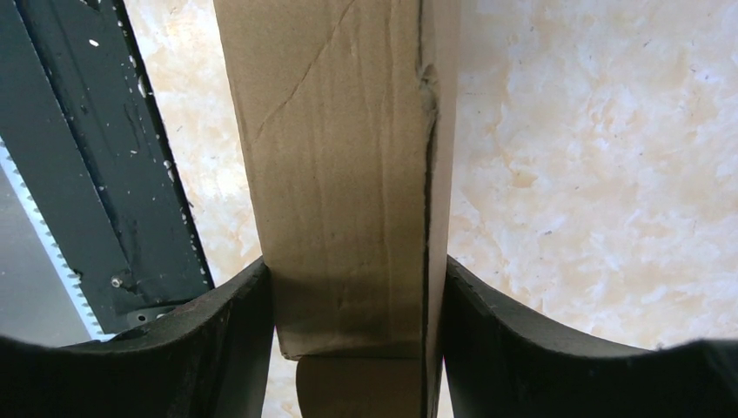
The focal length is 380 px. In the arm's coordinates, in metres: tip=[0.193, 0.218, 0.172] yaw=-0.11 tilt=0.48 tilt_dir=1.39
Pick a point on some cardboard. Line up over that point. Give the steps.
Cardboard: at (342, 64)
Going straight down, the gripper lands at: (359, 263)
Offset right in the picture ≈ -0.005 m
Offset up in the picture ≈ 0.074 m
Picture right, in the arm's axes = (cos(yaw), sin(yaw)) = (cos(-0.11), sin(-0.11)) = (0.994, -0.110)
Picture up, in the arm's axes = (-sin(yaw), cos(yaw)) = (0.110, 0.994)
Move = offset right × picture right + offset up × picture up = -0.005 × (0.994, -0.110) + 0.074 × (0.110, 0.994) = (0.003, 0.074) m
Goal = tip + move = (0.193, 0.218) + (0.003, 0.074) = (0.196, 0.292) m
Distance to move = √(0.003² + 0.074²) = 0.074 m
Lined up already (within 0.02 m)? 0.074 ≥ 0.02, so no
